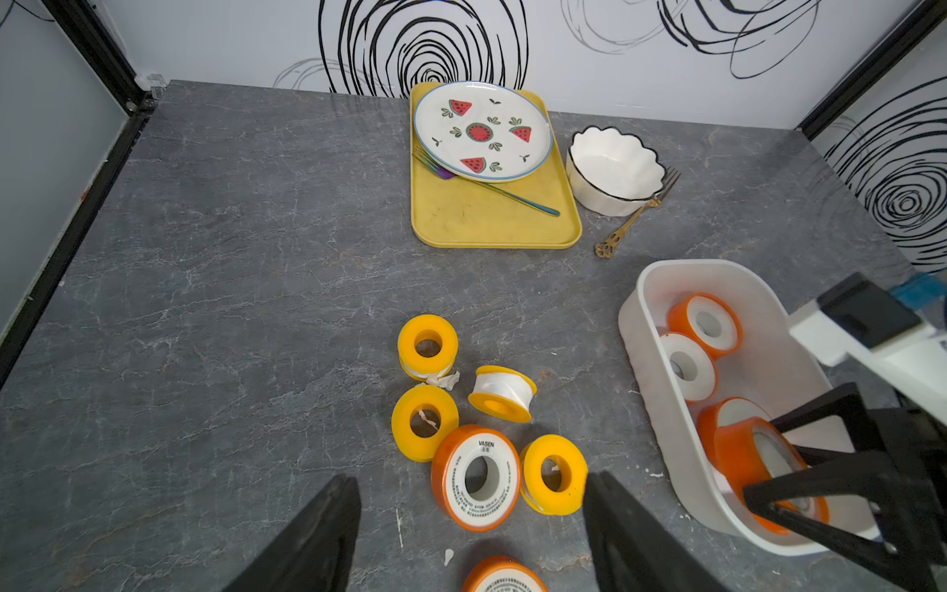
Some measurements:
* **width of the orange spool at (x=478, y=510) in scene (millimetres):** 74
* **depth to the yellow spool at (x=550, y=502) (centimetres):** 27.0
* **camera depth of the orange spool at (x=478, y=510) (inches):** 10.1
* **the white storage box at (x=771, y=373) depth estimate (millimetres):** 350
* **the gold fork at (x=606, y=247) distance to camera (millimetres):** 438
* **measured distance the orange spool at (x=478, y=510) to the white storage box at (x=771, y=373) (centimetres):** 33.6
